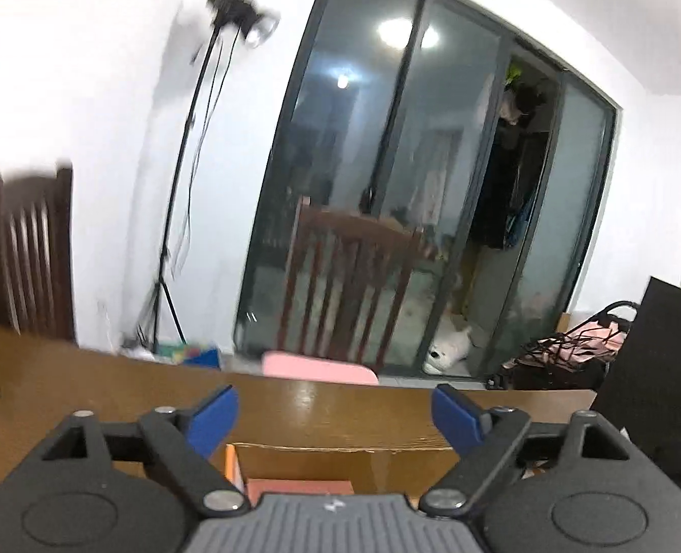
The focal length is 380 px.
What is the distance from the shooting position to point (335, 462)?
0.32 meters

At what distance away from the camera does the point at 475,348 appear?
2621mm

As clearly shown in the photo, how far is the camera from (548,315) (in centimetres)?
254.9

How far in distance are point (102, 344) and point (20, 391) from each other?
4.008 feet

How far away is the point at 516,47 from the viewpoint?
192.0 cm

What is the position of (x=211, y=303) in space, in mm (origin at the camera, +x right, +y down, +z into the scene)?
(-640, 130, 1809)

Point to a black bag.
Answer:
(661, 364)

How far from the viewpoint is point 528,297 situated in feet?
8.02

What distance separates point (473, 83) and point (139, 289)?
214.3cm

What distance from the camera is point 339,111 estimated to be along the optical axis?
5.994 ft

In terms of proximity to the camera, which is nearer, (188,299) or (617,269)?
(188,299)

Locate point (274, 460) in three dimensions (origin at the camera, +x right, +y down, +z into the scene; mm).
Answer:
(-58, 160, 300)

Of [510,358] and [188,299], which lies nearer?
[188,299]

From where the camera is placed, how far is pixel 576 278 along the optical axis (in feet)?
7.97

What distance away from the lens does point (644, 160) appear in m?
2.24

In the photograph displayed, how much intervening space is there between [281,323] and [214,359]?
1.587 feet

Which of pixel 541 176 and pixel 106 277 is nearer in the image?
pixel 106 277

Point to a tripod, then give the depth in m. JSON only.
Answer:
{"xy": [175, 186], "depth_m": 1.424}

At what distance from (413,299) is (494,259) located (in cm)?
70.0
